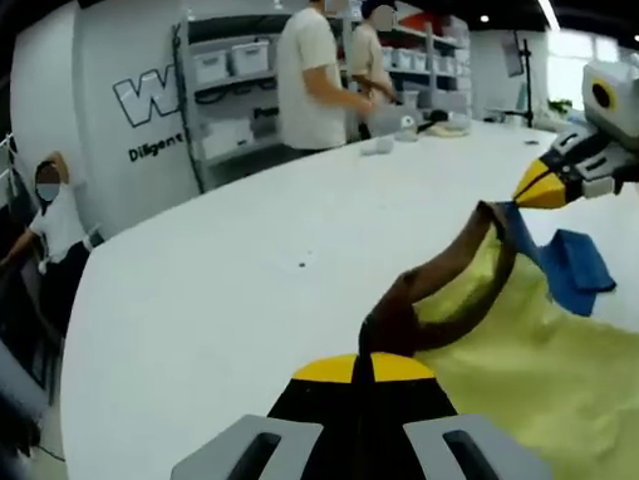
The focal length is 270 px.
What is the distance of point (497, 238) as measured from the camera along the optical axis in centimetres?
16.3

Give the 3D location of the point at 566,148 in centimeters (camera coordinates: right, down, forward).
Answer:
(21.7, -8.1, 15.0)

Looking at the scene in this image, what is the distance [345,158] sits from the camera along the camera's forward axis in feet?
3.00

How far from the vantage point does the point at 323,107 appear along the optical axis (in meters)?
1.21

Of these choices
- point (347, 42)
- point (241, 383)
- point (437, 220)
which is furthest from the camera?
point (347, 42)

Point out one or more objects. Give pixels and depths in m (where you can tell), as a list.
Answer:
- brown neckline (432, 288): 0.133 m
- yellow garment (571, 376)
- white table (201, 284): 0.401 m

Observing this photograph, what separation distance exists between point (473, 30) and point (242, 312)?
6285 millimetres

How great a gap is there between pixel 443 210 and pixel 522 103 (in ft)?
6.00

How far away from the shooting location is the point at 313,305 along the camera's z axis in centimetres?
32.5

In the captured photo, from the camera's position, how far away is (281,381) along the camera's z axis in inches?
9.35

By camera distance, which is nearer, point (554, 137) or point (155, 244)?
point (155, 244)

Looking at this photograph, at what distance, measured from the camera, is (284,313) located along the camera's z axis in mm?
321

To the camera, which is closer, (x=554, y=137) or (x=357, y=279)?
(x=357, y=279)

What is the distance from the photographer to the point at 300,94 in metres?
1.19

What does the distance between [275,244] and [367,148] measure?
650 millimetres

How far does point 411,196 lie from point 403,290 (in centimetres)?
46.9

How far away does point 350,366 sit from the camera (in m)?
0.10

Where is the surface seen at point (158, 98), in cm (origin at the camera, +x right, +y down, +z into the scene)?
(-148.7, -121.2, 181.7)
